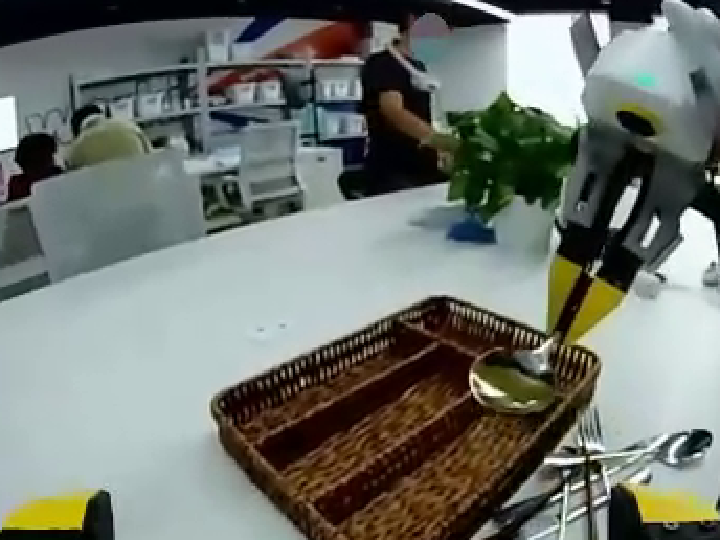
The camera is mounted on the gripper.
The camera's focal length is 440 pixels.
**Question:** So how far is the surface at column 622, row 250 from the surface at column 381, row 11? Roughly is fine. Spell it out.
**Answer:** two hundred seventy-six inches

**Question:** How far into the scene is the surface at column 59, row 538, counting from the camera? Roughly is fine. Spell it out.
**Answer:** three inches

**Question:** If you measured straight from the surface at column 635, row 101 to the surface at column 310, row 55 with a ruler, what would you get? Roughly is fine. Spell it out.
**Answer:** two hundred sixty-two inches

